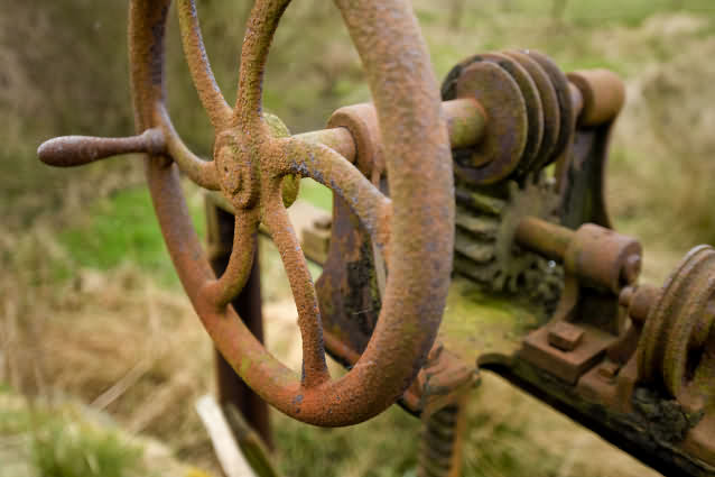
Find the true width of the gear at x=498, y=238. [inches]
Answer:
~5.2 inches.
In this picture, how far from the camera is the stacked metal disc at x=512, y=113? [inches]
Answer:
~34.6 inches.
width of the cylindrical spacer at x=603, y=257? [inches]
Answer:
~3.0 inches.
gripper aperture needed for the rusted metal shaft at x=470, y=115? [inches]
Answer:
~1.9 inches.
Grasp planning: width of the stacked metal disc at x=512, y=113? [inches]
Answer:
~5.6 inches.
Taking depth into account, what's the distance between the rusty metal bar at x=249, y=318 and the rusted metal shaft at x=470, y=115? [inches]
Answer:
~23.9 inches.
